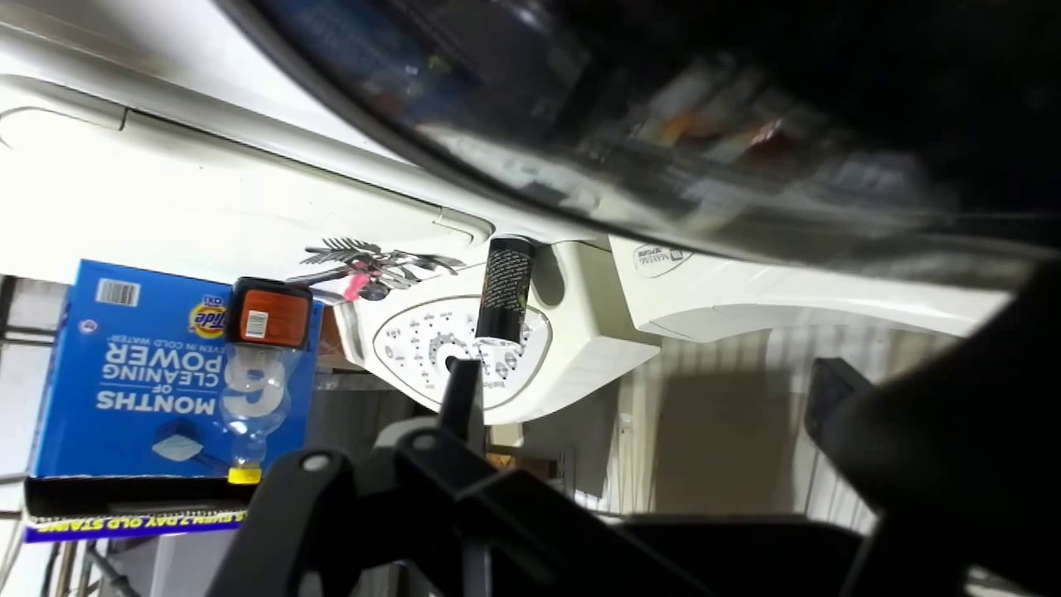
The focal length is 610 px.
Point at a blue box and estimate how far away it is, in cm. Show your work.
Pixel: (130, 425)
Endpoints: (124, 267), (136, 501)
Apparent size = sqrt((136 - 124)^2 + (501 - 267)^2) = 234 px
True size: about 27.5 cm
Depth = focal length * true size / apparent size = 610 * 27.5 / 234 = 71.7 cm
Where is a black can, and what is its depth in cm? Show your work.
Pixel: (510, 262)
Endpoints: (497, 345), (513, 237)
Apparent size = sqrt((513 - 497)^2 + (345 - 237)^2) = 109 px
True size: about 9.4 cm
Depth = focal length * true size / apparent size = 610 * 9.4 / 109 = 52.6 cm
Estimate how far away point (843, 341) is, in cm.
69.2
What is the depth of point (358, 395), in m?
1.28
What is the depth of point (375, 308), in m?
0.79
